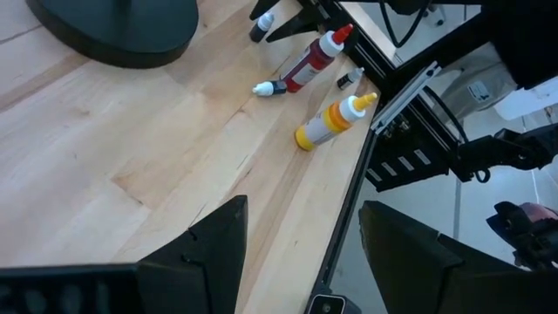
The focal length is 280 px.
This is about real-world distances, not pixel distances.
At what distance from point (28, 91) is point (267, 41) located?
0.268 meters

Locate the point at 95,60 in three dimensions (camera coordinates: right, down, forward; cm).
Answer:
(-17.4, -9.3, 26.2)

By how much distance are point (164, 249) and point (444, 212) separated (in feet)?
8.432

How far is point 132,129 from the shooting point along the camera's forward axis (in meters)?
0.260

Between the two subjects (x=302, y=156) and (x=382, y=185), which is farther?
(x=382, y=185)

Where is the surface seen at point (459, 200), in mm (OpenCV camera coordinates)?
(1563, 353, 2451)

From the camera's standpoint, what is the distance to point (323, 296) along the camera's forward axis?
287 mm

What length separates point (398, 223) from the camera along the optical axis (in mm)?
82

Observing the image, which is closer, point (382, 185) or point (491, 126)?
point (382, 185)

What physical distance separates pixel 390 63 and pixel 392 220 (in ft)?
1.827

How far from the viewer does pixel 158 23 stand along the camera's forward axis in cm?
28.3

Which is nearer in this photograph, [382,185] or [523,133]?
[523,133]

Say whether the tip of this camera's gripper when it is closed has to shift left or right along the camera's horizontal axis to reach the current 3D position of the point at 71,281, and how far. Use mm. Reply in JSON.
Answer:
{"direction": "left", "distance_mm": 36}

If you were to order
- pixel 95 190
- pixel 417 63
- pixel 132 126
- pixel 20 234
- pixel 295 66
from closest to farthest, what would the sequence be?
pixel 20 234, pixel 95 190, pixel 132 126, pixel 295 66, pixel 417 63

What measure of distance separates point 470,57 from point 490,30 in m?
0.050

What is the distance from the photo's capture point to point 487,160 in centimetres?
55.6

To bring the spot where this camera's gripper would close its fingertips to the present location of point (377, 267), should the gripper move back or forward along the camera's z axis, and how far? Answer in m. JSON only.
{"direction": "back", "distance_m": 0.018}

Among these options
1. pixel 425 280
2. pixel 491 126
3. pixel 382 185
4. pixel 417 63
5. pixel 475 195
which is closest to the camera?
pixel 425 280

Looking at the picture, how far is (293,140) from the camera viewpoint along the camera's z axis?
0.371 m

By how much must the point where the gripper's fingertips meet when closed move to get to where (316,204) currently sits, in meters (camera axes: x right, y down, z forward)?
(0.035, 0.038, 0.248)

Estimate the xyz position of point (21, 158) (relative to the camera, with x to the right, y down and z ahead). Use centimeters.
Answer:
(-19.4, -0.1, 20.8)

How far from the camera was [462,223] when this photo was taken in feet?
7.684

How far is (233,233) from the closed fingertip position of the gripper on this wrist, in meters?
0.038

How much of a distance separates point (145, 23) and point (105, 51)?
1.90 inches

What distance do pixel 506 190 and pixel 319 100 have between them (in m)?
3.673

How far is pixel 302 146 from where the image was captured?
0.370 m

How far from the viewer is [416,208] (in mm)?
2027
